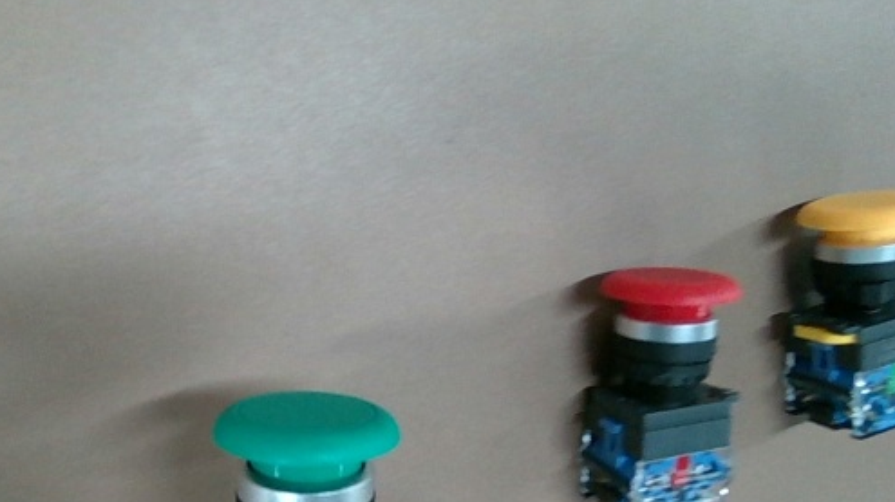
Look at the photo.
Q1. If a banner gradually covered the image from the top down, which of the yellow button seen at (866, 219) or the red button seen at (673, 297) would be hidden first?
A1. the yellow button

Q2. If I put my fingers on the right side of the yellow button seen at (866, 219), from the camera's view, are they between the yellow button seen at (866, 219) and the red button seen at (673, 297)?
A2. no

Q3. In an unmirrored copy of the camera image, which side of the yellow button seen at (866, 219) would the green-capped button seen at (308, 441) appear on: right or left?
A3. left

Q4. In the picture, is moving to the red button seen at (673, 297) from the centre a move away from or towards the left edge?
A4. away from

